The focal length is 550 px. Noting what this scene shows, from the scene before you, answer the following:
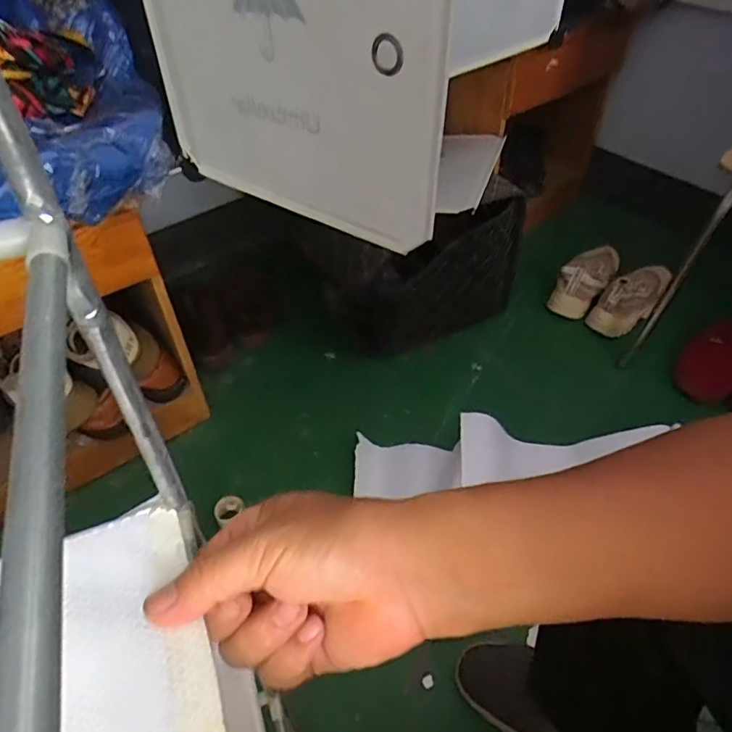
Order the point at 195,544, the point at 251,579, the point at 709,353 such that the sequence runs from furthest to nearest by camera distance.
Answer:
the point at 709,353
the point at 195,544
the point at 251,579

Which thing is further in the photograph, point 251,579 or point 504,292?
point 504,292

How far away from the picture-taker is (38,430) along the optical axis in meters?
0.116

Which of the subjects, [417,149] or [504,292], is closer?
[417,149]

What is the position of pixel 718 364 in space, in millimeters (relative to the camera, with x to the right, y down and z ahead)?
(727, -4, 1127)

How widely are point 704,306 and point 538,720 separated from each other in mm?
780

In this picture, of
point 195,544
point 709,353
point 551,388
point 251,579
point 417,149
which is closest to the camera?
point 251,579

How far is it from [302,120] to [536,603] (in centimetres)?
46.0

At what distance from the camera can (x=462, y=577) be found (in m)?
0.255

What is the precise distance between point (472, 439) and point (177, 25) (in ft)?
2.318

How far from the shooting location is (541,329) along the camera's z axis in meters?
1.239

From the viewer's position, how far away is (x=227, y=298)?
122.4 cm

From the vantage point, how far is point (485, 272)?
112.3 centimetres

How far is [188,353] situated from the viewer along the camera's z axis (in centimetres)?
92.7

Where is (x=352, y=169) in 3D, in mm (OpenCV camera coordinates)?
(-13, -189, 525)

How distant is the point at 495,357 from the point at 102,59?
921 millimetres

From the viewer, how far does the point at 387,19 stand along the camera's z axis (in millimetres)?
409

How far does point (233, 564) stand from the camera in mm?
247

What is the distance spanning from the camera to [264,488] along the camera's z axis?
0.979 meters

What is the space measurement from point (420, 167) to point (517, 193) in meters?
0.714

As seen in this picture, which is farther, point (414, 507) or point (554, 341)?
point (554, 341)

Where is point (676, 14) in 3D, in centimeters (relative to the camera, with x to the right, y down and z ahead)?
(60.6, -68.5, 106.7)
